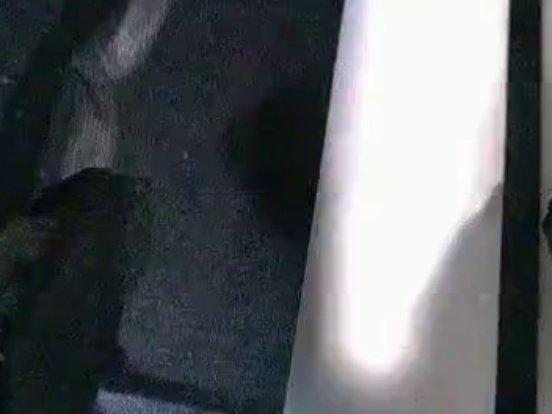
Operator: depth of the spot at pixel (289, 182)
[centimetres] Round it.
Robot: 14 cm
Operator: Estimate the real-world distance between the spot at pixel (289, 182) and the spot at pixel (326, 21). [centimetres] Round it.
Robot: 4 cm
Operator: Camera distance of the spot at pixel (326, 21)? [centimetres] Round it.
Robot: 15 cm
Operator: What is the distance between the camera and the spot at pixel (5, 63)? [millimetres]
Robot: 146 mm
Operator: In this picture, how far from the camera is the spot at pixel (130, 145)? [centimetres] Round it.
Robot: 14 cm
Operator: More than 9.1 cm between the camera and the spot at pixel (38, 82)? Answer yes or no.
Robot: Yes
